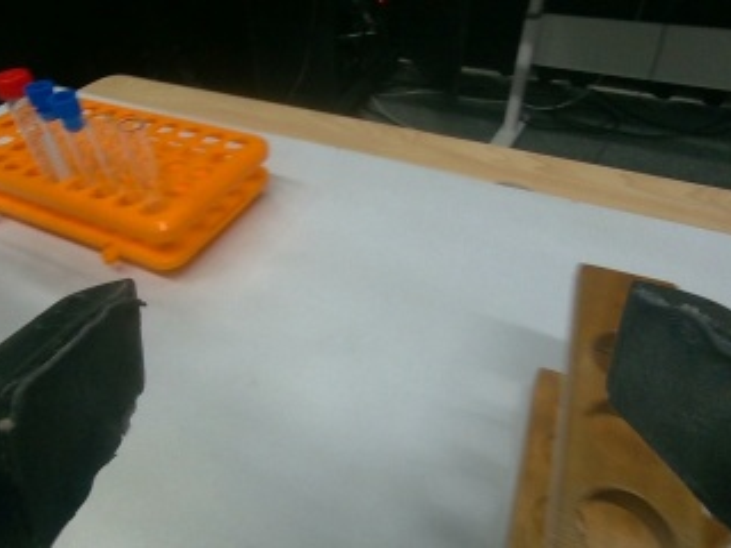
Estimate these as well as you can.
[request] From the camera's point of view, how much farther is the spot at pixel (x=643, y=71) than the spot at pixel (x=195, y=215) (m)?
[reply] 1.205
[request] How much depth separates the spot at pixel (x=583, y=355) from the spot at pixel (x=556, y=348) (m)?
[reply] 0.110
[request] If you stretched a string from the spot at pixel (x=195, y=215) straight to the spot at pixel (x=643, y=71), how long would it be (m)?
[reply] 1.611
